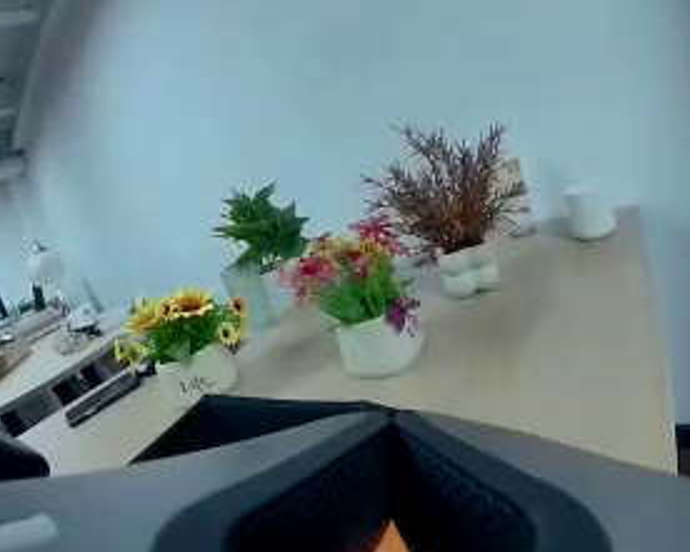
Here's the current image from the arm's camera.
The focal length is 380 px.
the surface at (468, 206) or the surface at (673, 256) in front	The surface at (468, 206).
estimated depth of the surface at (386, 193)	23.6 inches.
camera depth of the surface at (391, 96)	33.1 inches.
